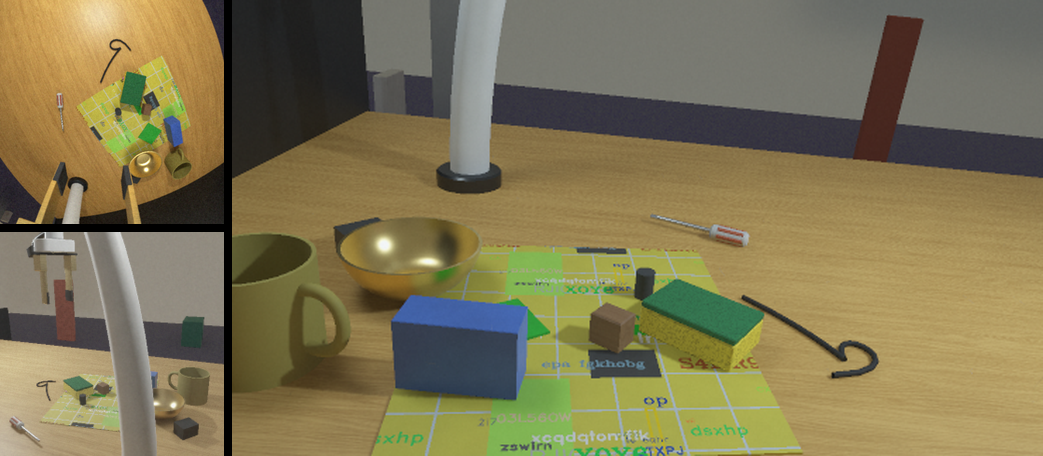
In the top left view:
How far is the screwdriver seen at x=60, y=106 to the cap seen at x=117, y=111? (in cm)
18.3 cm
What's the camera depth reading for the screwdriver seen at x=60, y=106? (in cm)
40.2 cm
Which object lies further away from the lens, the cap seen at x=117, y=111 or the bowl seen at x=145, y=164?
the bowl
Where along the depth axis is the block seen at x=146, y=109, counting from the camera? (in cm)
40.5 cm
Which is at less depth: the sponge seen at x=132, y=88 or the tile seen at x=149, y=133?
the sponge
How far back from point x=76, y=106 is point x=48, y=181 along the optical axis? (in cm)
9.7 cm
Which has the larger distance to the camera, point x=30, y=159 or point x=159, y=85?
point x=30, y=159
How far is point x=79, y=34 from where the picture was taken? (in cm)
35.8 cm
